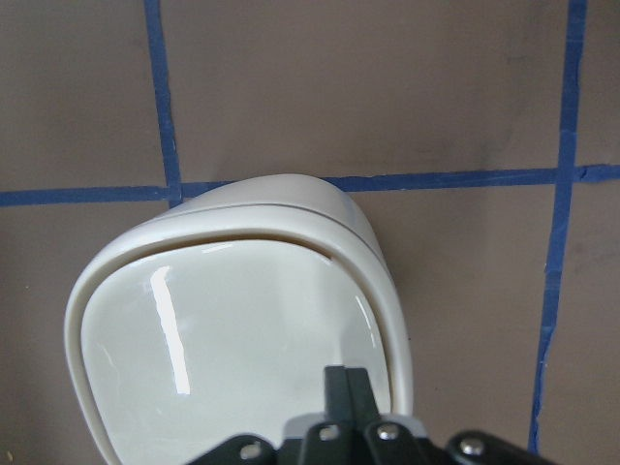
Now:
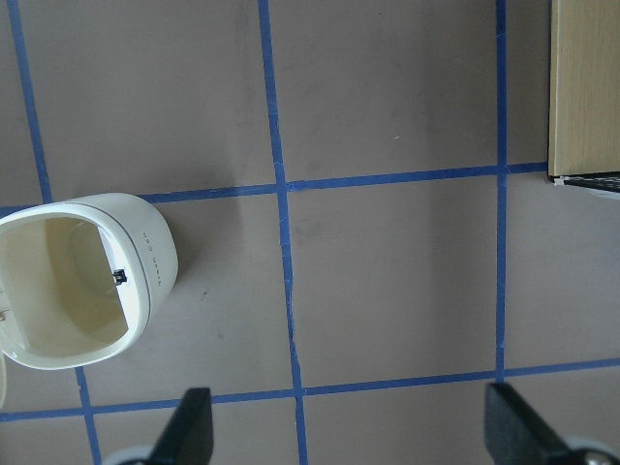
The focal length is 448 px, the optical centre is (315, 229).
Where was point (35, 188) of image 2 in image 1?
[154, 158]
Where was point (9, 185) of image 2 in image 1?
[114, 153]
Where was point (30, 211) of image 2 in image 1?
[203, 220]
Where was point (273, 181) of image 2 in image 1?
[553, 164]
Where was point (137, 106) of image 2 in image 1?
[334, 22]
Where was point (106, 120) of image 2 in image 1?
[279, 47]
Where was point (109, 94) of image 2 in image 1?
out of view
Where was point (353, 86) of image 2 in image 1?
out of view
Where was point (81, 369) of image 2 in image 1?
hidden
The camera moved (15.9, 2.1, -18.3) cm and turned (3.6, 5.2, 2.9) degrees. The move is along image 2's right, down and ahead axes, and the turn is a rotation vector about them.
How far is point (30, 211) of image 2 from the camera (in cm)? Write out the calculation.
Same point in image 1: (203, 220)
Lens distortion: small
Without the rotation = (203, 220) rotated by (-3.6, -5.2, -2.9) degrees = (159, 255)
Parallax in x = 159 − 30 = 129 px
Pixels from centre = 159 − 315 = -156 px
Depth = (focal length × move right − pixels from centre × move ahead) / parallax = (448 × 15.9 − (-156) × (-18.3)) / 129 = (7123.2 − 2854.8) / 129 = 4268.4 / 129 = 33.1 cm
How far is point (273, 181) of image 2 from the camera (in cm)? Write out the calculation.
Same point in image 1: (553, 164)
Lens distortion: small
Without the rotation = (553, 164) rotated by (-3.6, -5.2, -2.9) degrees = (499, 184)
Parallax in x = 499 − 273 = 226 px
Pixels from centre = 499 − 315 = 184 px
Depth = (focal length × move right − pixels from centre × move ahead) / parallax = (448 × 15.9 − 184 × (-18.3)) / 226 = (7123.2 − (-3367.2)) / 226 = 10490.4 / 226 = 46.4 cm
